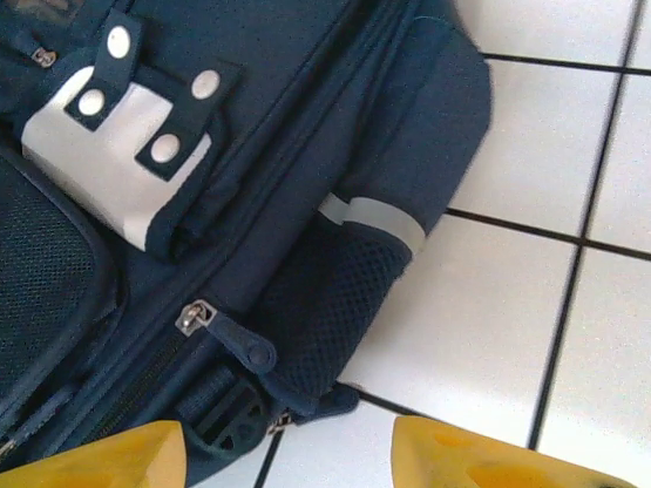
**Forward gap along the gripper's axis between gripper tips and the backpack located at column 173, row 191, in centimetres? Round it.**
12 cm

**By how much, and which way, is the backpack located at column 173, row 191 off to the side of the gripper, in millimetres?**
left: 44 mm

